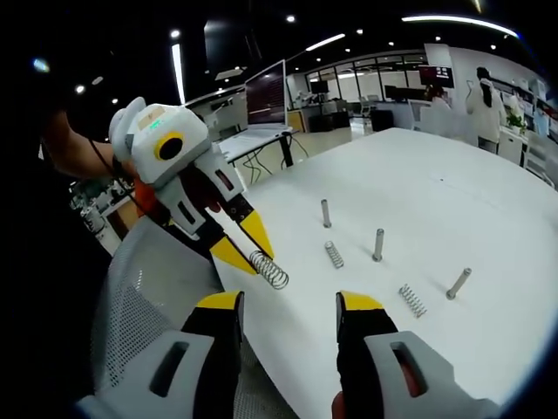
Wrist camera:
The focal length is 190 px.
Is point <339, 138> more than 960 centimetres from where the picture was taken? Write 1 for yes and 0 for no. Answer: 0
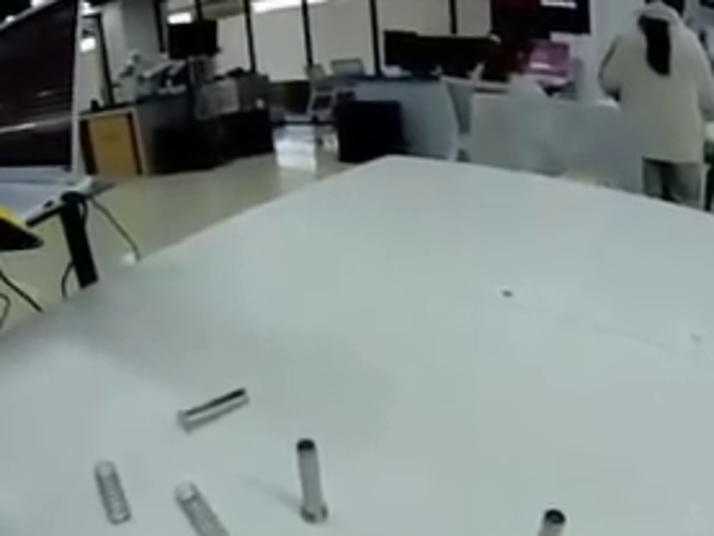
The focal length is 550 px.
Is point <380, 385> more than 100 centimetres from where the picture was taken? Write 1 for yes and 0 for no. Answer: 0
